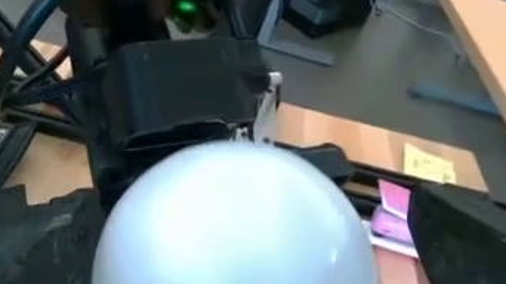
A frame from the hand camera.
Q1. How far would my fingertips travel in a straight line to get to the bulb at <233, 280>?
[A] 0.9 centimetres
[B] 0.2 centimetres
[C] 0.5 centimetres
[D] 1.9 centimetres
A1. [D] 1.9 centimetres

